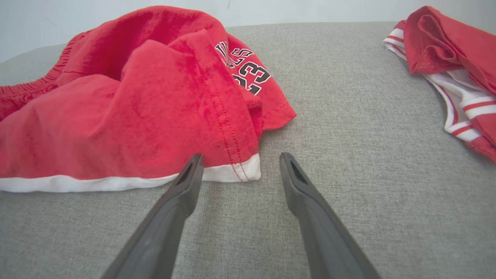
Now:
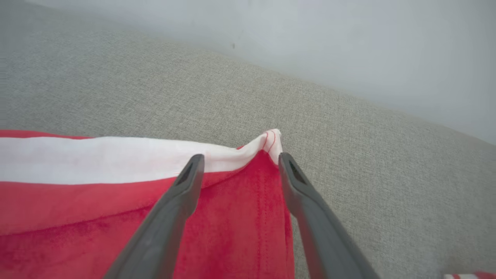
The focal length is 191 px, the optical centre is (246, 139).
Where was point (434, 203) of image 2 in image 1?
[372, 31]
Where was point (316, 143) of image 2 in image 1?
[292, 28]
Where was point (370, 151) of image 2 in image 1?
[325, 25]
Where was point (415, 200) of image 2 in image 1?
[359, 32]
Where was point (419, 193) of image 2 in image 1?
[361, 30]
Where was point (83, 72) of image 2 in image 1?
hidden
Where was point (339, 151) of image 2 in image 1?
[306, 27]
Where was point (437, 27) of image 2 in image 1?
out of view
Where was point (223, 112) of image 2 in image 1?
[234, 30]
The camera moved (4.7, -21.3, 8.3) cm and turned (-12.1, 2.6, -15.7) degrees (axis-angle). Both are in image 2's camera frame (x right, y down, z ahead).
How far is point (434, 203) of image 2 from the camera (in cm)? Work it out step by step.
Same point in image 1: (372, 31)
Lens distortion: too large to triangulate
Depth ~ 16.1 cm
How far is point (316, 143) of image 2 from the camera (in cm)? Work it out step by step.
Same point in image 1: (292, 28)
Lens distortion: small
Corrected for the turn = (292, 28) rotated by (12.1, -2.6, 15.7) degrees = (328, -12)
Shift in y = -12 - 143 = -155 px
Pixels from centre = -12 - 139 = -151 px
Depth = (focal length * move down - pixels from centre * move ahead) / shift = (191 * (-21.3) - (-151) * 8.3) / (-155) = (-4068.3 - (-1253.3)) / (-155) = -2815 / (-155) = 18.2 cm
